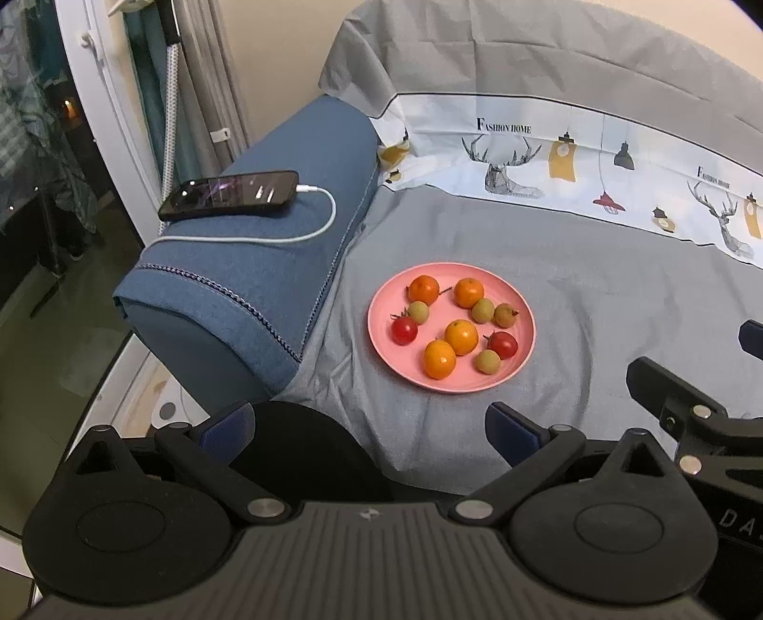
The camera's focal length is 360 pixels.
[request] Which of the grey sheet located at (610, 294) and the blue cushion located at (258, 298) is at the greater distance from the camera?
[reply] The grey sheet sits farther back.
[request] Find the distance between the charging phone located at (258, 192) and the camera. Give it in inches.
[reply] The depth is 14.1 in.
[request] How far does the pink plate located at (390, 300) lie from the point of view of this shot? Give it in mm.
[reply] The camera is 449 mm from the pink plate located at (390, 300).
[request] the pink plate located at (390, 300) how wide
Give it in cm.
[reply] Just about 20.0 cm.
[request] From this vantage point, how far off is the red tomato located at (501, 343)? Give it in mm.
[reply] The red tomato located at (501, 343) sits about 379 mm away.
